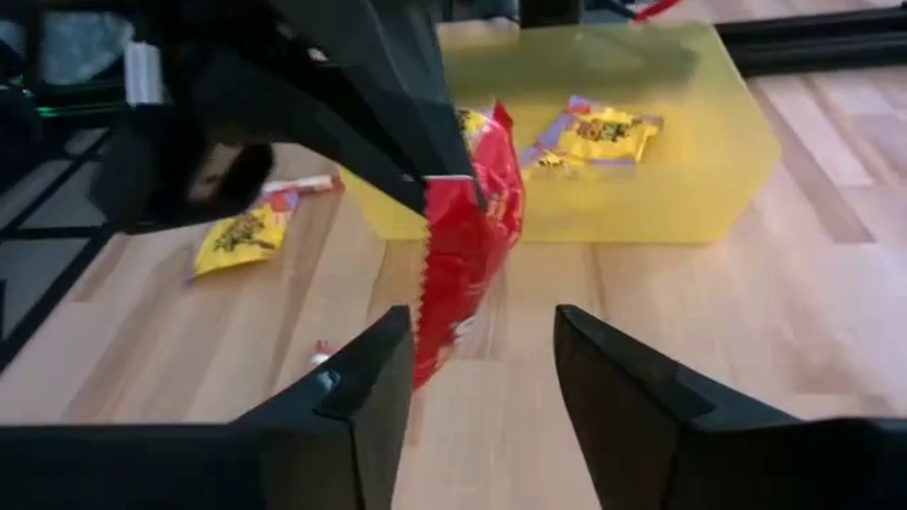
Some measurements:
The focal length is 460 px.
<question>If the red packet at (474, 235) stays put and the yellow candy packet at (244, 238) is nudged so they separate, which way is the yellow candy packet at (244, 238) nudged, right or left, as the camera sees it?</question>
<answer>left</answer>
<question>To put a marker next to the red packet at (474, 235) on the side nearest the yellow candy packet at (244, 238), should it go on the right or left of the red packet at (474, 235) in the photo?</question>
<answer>left</answer>
